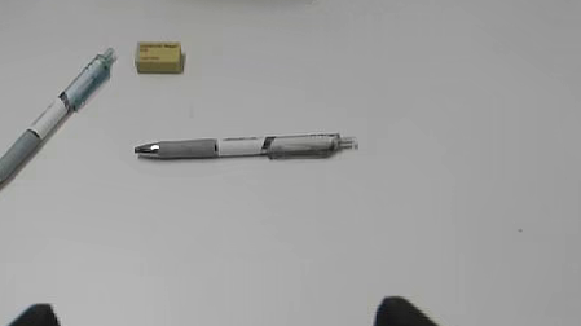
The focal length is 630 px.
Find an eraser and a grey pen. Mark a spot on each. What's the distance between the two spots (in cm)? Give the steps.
Eraser: pixel (158, 57), depth ≈ 45.6 cm
Grey pen: pixel (95, 74), depth ≈ 45.2 cm
Difference across the image ≈ 4.6 cm
Depth difference = 45.6 − 45.2 = 0.4 cm
Total distance = √(difference across the image² + depth difference²) = √(4.6² + 0.4²) = 4.6 cm
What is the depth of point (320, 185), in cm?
40.6
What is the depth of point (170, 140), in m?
0.427
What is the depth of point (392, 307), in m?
0.114
